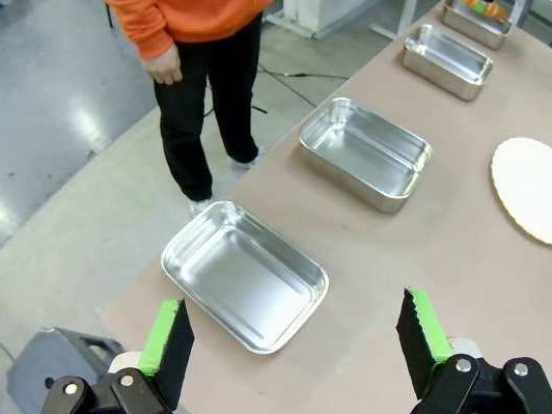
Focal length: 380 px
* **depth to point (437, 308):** 0.5 m
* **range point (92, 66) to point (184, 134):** 1.5 m
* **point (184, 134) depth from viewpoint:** 1.2 m
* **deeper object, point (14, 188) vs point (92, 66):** point (92, 66)
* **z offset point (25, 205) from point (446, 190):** 1.1 m
